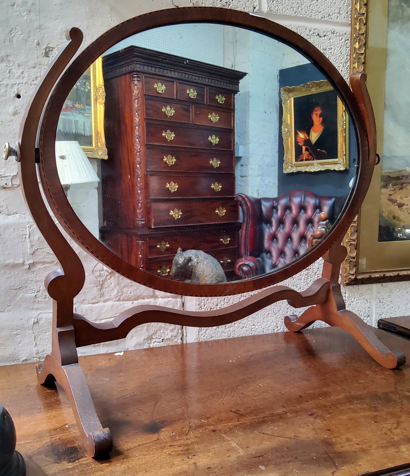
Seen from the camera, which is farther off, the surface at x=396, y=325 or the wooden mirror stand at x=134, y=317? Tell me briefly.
The surface at x=396, y=325, I'd say.
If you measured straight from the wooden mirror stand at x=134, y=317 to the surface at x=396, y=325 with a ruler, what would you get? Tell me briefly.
About 63.8 cm, straight-line.
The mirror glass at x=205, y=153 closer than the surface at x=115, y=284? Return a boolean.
true
